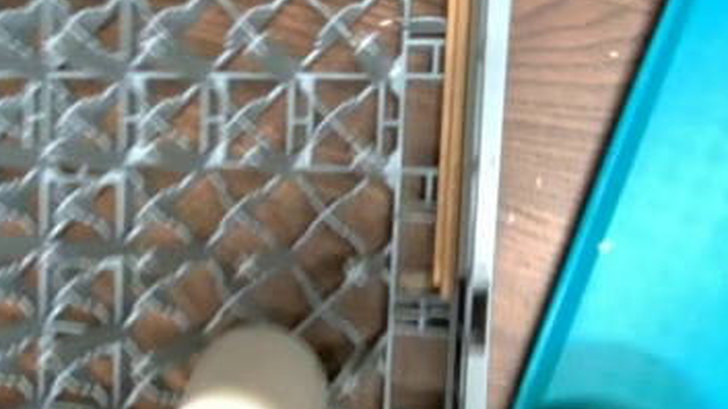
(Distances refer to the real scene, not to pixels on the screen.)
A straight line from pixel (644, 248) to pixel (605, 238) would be 0.8 in long.
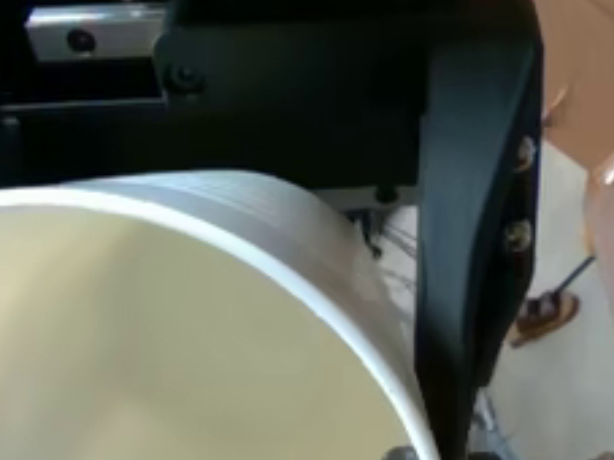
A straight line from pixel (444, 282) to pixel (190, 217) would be 2.3 in long.
